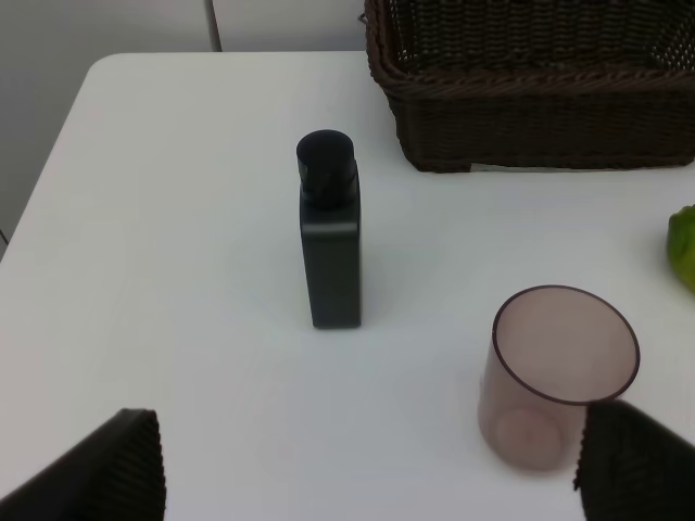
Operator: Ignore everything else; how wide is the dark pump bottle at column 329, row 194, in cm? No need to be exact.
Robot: Around 3 cm across.
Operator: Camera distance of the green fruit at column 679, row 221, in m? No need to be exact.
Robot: Its depth is about 0.44 m.
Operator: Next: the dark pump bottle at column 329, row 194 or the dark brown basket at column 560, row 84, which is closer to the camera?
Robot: Going with the dark pump bottle.
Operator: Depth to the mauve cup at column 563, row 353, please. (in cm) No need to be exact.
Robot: Roughly 35 cm.
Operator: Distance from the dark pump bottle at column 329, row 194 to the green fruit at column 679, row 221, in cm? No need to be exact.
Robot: I get 25 cm.
